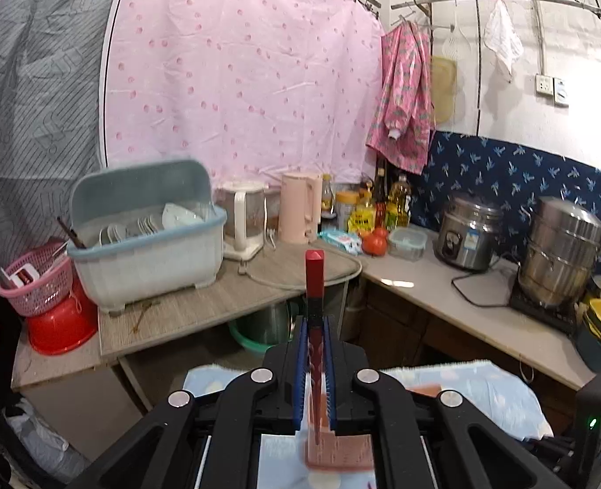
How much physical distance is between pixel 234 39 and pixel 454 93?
106.5 centimetres

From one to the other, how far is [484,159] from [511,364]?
85.7 centimetres

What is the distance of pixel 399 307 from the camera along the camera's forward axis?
3.060ft

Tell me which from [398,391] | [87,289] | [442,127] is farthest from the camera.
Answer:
[442,127]

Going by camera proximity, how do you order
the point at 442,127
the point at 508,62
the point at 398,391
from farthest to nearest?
the point at 442,127, the point at 508,62, the point at 398,391

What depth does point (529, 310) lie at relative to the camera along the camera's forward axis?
604 millimetres

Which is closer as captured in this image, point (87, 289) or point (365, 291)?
point (87, 289)

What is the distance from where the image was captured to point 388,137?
1131 mm

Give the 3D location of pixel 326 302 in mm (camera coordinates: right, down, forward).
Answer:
(101, 223, 1022)

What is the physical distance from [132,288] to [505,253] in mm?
1411

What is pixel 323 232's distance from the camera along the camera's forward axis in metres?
1.07

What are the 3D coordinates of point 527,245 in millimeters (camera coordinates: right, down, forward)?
(728, -4, 645)

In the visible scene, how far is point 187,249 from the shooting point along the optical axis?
594 mm

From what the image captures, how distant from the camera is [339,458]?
29.2 cm

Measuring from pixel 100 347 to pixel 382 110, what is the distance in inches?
51.03

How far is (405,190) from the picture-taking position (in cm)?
109.3

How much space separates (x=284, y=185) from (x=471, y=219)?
2.260 ft

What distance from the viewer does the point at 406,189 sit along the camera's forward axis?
1.09 meters

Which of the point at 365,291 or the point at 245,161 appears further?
the point at 365,291

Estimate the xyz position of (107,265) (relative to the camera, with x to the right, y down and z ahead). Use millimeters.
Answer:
(-417, 41, 474)

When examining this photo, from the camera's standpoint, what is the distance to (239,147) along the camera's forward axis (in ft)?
2.85

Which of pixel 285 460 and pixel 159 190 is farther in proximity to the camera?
pixel 159 190

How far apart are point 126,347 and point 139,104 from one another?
0.65 metres
